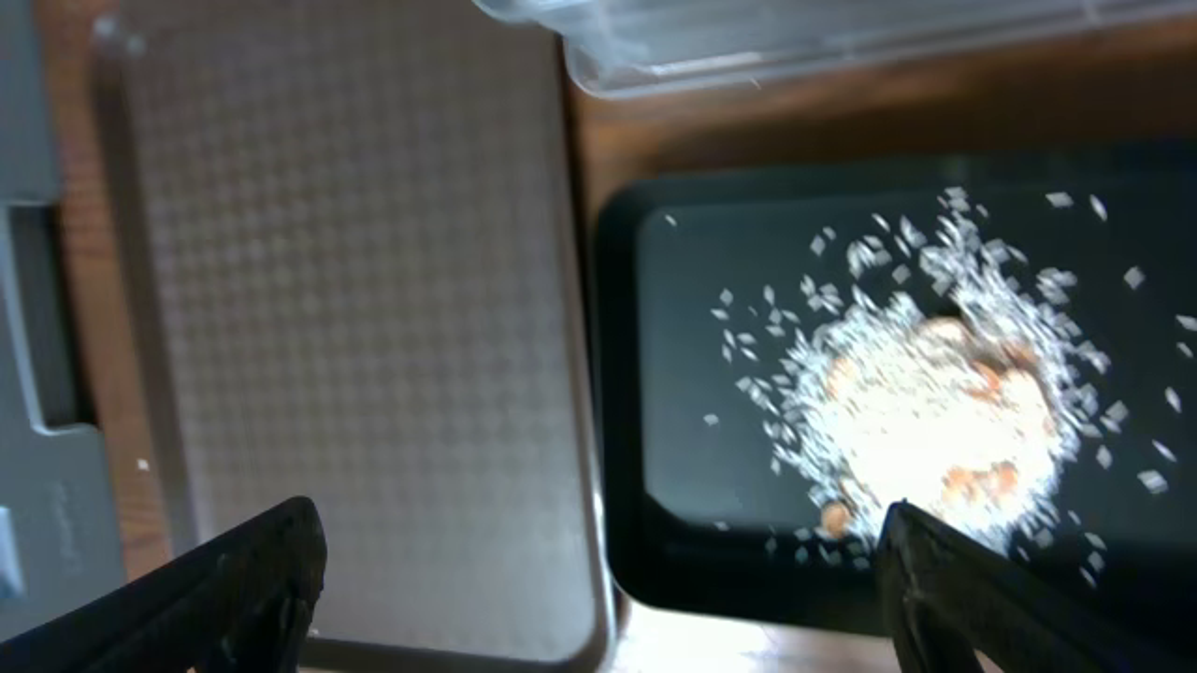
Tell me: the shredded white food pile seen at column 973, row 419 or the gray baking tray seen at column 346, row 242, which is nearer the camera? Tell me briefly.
The shredded white food pile, it seems.
